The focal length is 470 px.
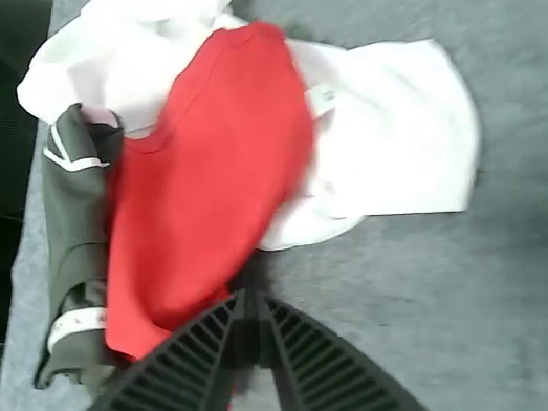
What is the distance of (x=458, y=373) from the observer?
0.688ft

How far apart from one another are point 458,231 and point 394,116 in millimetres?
64

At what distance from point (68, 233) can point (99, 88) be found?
0.120 metres

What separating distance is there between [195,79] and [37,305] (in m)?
0.227

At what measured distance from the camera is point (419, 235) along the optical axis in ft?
0.759

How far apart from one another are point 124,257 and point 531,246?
188mm

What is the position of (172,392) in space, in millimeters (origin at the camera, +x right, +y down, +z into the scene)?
(-19, 36, 90)

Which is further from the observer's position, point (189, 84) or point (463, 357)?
point (189, 84)

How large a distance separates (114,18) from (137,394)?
301 mm

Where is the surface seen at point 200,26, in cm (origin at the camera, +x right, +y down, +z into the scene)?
(-4.8, -11.7, 31.5)

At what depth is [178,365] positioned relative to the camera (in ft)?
0.322

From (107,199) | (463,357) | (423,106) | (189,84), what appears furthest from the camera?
(189,84)

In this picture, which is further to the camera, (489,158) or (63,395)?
(63,395)

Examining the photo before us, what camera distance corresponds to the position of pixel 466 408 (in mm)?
205

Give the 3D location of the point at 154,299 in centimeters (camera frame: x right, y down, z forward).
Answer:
(-5.5, 4.3, 21.9)

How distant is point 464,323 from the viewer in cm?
21.3

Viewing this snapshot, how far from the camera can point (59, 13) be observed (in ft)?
1.487

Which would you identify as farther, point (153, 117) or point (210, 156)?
point (153, 117)

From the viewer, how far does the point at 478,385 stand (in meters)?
0.205

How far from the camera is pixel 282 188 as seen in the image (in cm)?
22.9

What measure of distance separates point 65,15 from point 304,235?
34.6 centimetres

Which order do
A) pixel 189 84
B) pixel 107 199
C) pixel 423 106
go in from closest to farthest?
pixel 423 106 → pixel 107 199 → pixel 189 84

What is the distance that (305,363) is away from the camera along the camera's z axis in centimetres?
9.9
